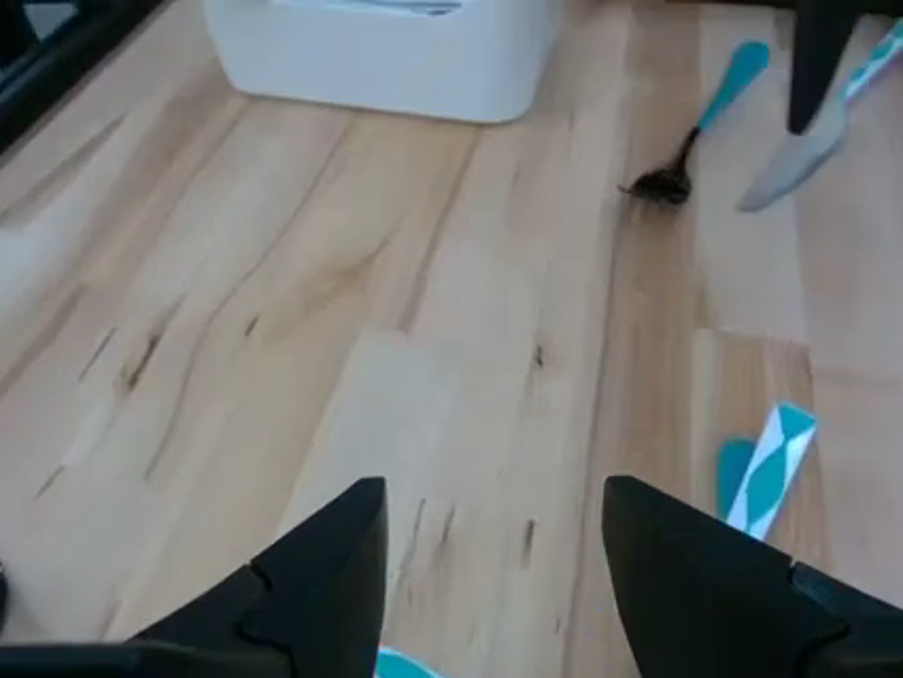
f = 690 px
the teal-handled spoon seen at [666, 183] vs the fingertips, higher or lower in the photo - Higher
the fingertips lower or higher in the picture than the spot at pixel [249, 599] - Higher
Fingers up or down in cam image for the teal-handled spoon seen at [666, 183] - Up
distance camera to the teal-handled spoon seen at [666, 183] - 0.331 m
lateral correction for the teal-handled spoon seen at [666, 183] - Right
